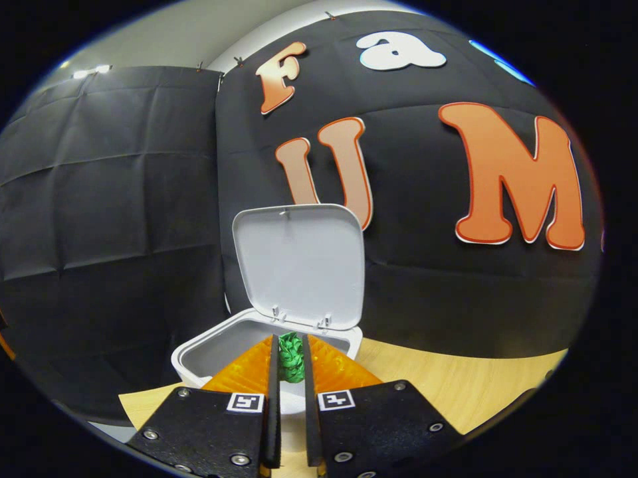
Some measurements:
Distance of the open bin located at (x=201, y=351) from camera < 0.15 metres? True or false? false
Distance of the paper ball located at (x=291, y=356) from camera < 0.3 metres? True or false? true
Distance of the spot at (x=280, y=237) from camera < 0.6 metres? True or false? true
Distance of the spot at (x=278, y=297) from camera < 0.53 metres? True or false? true
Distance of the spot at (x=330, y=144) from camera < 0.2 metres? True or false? false
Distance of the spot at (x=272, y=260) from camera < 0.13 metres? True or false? false
